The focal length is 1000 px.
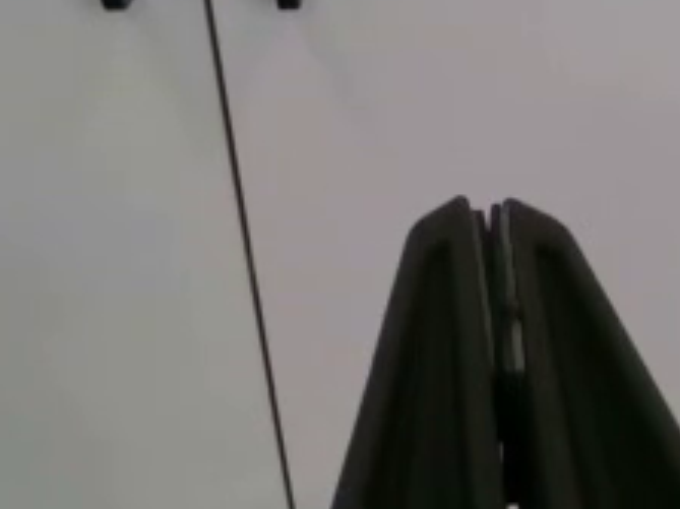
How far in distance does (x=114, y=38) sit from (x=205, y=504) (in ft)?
1.247

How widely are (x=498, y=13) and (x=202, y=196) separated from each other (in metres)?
0.200

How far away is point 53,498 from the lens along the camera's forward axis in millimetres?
740

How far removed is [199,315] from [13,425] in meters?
0.165

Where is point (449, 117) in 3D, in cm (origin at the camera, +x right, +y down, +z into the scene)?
(6.1, -7.6, 55.3)

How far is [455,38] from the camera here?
1.719ft

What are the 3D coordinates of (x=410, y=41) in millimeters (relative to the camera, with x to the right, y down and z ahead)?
(36, -113, 524)

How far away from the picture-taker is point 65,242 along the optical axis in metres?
0.602

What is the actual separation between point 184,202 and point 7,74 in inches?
4.67

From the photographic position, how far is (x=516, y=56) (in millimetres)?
531

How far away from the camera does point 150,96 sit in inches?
21.36

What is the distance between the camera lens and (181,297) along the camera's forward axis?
632mm

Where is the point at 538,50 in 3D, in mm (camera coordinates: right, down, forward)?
(106, -110, 528)

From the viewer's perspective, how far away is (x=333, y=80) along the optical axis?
1.770 ft

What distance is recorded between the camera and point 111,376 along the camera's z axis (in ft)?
2.207

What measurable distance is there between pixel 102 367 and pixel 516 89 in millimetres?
328

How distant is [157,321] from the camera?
25.36 inches

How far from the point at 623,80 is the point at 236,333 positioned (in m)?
0.292
